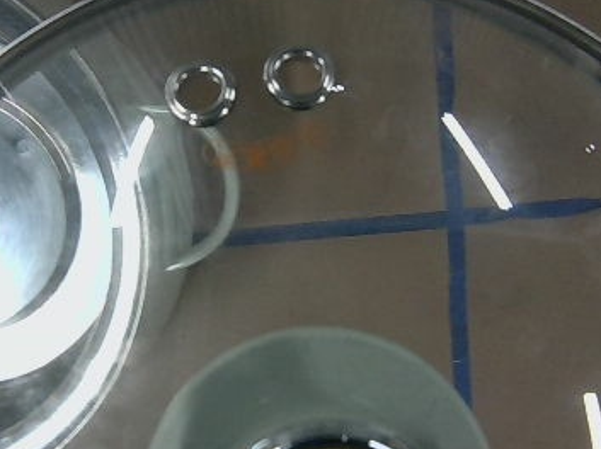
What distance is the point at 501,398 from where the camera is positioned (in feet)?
1.52

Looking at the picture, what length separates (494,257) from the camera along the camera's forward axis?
44.9 centimetres

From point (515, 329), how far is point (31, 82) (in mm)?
338

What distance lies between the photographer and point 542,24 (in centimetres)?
19.5

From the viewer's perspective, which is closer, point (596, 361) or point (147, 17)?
point (147, 17)

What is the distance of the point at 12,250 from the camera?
0.35 m

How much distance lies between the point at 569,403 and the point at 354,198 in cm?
17.3

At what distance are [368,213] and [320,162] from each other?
4.3cm

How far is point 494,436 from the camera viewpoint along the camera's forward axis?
46.6 centimetres

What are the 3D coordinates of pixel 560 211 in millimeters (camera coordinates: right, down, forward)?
(142, -7, 436)

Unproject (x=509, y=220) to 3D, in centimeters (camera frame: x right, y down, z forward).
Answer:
(11.6, -0.2, 44.2)

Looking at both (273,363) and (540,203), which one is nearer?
(273,363)

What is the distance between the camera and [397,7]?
205mm

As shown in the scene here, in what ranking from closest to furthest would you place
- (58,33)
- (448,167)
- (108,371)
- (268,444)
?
1. (268,444)
2. (58,33)
3. (108,371)
4. (448,167)

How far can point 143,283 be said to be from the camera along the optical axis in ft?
1.03

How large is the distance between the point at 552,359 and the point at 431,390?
1.082ft

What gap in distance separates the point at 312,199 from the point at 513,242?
0.383ft

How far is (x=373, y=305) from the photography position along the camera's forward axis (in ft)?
1.49

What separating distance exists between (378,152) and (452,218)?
0.188 ft

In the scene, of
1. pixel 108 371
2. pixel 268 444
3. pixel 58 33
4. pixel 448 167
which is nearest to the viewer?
pixel 268 444

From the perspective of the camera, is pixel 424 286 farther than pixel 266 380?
Yes

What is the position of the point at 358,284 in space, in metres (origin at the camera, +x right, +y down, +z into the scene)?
(0.033, 0.035, 0.452)

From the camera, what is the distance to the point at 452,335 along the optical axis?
0.46 metres
